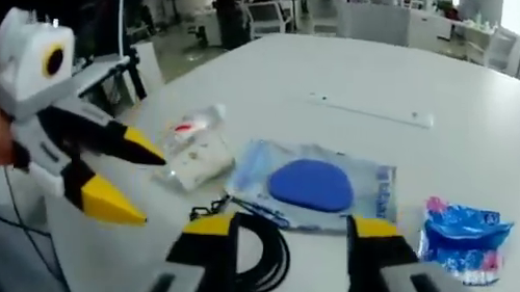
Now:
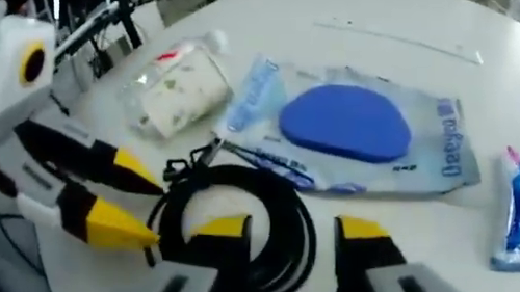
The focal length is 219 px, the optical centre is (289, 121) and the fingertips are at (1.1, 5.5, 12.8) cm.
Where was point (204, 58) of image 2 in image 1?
[216, 137]
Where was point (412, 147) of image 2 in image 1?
[353, 202]
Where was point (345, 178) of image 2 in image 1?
[308, 221]
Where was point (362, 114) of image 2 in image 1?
[322, 181]
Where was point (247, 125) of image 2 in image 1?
[246, 186]
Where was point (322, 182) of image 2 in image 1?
[294, 223]
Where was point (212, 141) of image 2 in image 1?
[224, 197]
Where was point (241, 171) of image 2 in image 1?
[244, 216]
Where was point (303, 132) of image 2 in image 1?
[282, 192]
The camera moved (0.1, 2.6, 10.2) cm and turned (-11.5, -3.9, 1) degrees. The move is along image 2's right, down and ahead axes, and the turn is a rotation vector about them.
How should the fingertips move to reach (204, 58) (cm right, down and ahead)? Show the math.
Match in image 1: (216, 137)
Lens distortion: too large to triangulate
Estimated depth ≈ 18.5 cm
Right of the camera ≈ -7.8 cm
Down from the camera ≈ -5.8 cm
Offset = (right, down, depth) - fingertips = (-7.8, -5.8, 18.5) - (1.1, 5.5, 12.8) = (-8.9, -11.3, 5.7) cm
Between the fingers? no
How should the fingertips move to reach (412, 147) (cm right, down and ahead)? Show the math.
Match in image 1: (353, 202)
Lens distortion: too large to triangulate
Estimated depth ≈ 15.0 cm
Right of the camera ≈ 9.6 cm
Down from the camera ≈ 2.0 cm
Offset = (right, down, depth) - fingertips = (9.6, 2.0, 15.0) - (1.1, 5.5, 12.8) = (8.5, -3.5, 2.2) cm
Between the fingers? no
